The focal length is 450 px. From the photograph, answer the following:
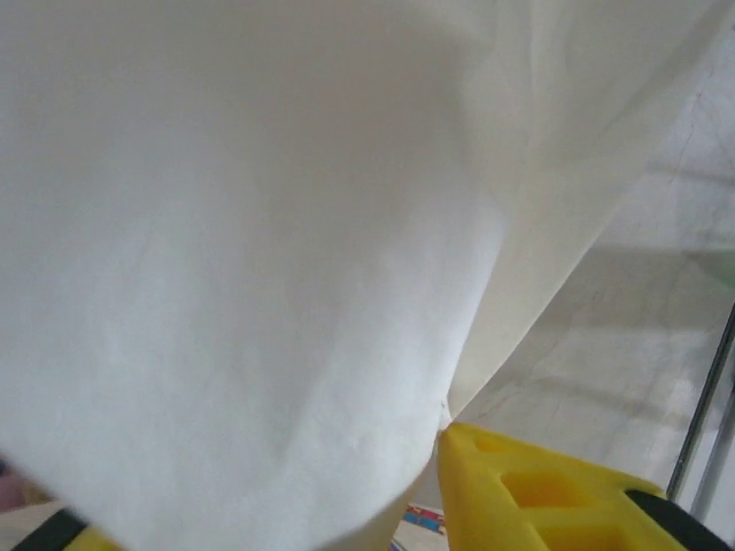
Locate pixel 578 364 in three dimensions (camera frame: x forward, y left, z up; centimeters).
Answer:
(38.1, -18.5, -7.4)

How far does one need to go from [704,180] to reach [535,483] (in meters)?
0.450

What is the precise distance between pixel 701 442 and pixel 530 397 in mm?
127

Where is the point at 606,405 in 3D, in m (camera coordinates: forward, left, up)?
(0.367, -0.202, -0.106)

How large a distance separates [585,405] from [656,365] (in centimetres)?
6.7

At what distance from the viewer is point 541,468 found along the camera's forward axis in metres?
0.070

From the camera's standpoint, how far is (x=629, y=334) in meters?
0.379

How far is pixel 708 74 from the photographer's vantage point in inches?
16.89

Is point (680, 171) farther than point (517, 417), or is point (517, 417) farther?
point (680, 171)

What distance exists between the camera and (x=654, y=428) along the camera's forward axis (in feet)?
1.164

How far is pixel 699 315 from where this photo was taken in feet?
1.217

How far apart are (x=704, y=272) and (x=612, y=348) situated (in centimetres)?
10.2

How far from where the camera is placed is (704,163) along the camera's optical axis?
0.405m

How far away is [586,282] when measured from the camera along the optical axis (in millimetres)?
399

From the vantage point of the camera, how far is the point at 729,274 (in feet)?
1.228

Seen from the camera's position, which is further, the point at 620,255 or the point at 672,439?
the point at 620,255

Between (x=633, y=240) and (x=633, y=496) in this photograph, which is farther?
(x=633, y=240)
